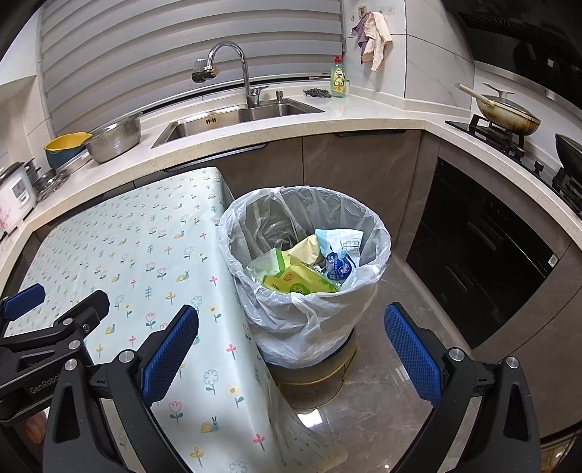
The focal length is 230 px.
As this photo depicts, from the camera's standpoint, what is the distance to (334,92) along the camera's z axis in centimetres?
96.3

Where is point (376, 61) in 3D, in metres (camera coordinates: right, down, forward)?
(0.367, -0.757, 0.736)

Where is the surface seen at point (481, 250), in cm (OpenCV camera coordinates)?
(69.0, 4.4, 62.8)

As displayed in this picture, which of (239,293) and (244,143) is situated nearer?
(239,293)

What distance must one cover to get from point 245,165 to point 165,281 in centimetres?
44.4

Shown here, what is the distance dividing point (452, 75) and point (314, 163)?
91.6cm

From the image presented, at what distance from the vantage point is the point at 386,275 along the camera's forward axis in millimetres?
1149

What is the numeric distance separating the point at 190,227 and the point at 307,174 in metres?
0.45

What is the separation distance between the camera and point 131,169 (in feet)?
1.65

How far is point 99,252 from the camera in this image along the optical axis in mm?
347

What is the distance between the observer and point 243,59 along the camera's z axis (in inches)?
29.58

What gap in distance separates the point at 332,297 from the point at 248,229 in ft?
0.67

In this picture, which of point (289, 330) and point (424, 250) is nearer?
point (289, 330)

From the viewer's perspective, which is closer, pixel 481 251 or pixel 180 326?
pixel 180 326

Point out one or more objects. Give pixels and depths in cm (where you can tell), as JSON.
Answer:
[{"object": "tiled floor", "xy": [384, 383], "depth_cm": 75.1}, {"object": "bin", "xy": [305, 261]}, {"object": "blue-and-white packet", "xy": [338, 261], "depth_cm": 38.9}, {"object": "pan", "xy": [506, 115]}]

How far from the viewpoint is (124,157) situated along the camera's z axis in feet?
1.91

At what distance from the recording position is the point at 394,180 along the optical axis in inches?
33.83

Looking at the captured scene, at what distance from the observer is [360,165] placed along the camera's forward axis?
767mm
